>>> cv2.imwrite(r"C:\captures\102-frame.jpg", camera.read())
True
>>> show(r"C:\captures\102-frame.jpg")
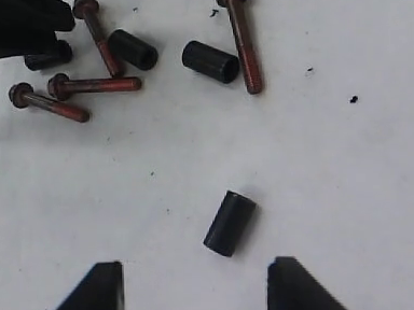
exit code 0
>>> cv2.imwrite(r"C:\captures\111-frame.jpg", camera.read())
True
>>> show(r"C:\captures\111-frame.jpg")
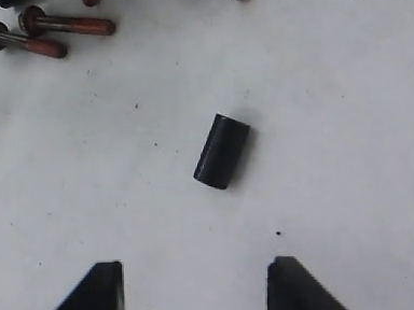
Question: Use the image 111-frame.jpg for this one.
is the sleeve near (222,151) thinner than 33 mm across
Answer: Yep

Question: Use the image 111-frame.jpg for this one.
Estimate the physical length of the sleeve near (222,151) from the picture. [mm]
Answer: Approx. 34 mm

